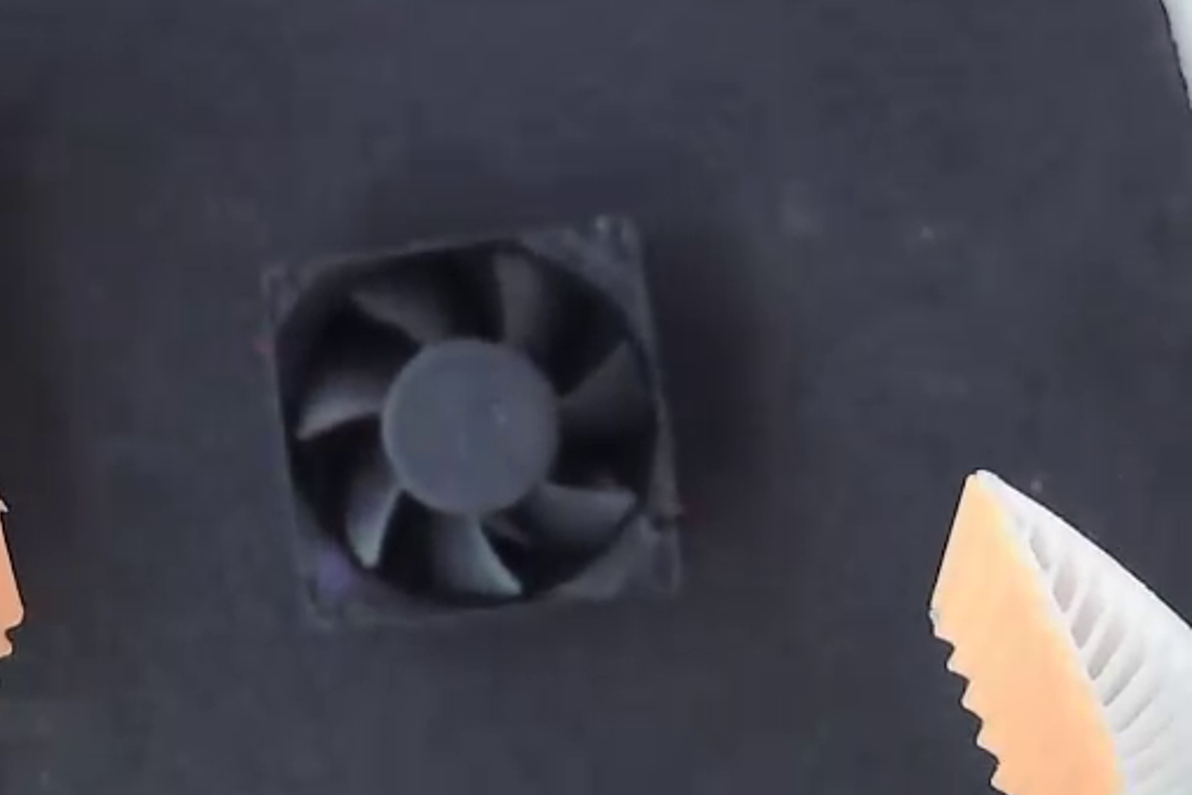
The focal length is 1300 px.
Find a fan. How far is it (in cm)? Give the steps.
Location: (477, 410)
Edges: (291, 444), (660, 405)
Size in the image = sqrt((660 - 291)^2 + (444 - 405)^2) = 371 px
True size: about 9.1 cm
Distance from the camera = focal length * true size / size in the image = 1300 * 9.1 / 371 = 31.9 cm
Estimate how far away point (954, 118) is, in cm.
33.0
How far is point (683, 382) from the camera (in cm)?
33.6
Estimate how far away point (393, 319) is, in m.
0.317
